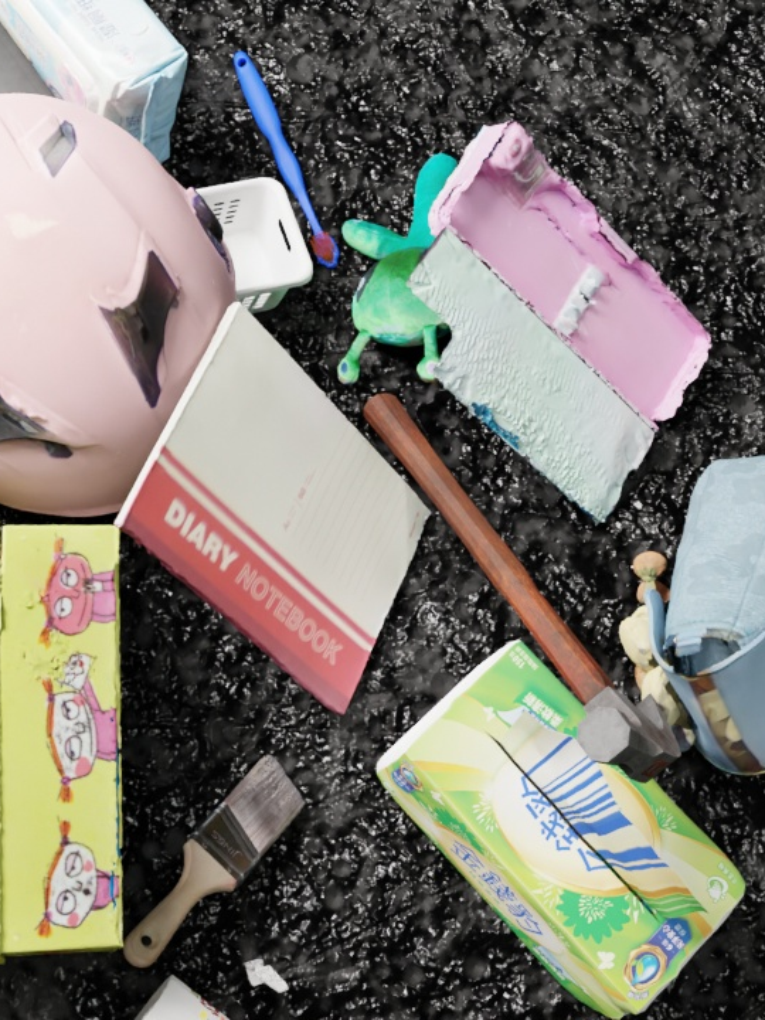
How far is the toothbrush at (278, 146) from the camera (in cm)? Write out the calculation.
Edge pixels: (238, 50), (333, 267)
Real size across the view ≈ 16.6 cm
Size in the image = √((333 - 238)² + (267 - 50)²) = 237 px
Focal length ≈ 1300 px
Depth = focal length · real size / size in the image = 1300 · 16.6 / 237 = 91.1 cm
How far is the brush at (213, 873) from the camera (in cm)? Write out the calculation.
Edge pixels: (289, 779), (125, 957)
Real size across the view ≈ 13.5 cm
Size in the image = √((289 - 125)² + (957 - 779)²) = 242 px
Depth = focal length · real size / size in the image = 1300 · 13.5 / 242 = 72.5 cm
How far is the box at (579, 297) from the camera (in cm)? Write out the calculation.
Edge pixels: (432, 203), (650, 443)
Real size across the view ≈ 20.8 cm
Size in the image = √((650 - 432)² + (443 - 203)²) = 324 px
Depth = focal length · real size / size in the image = 1300 · 20.8 / 324 = 83.5 cm
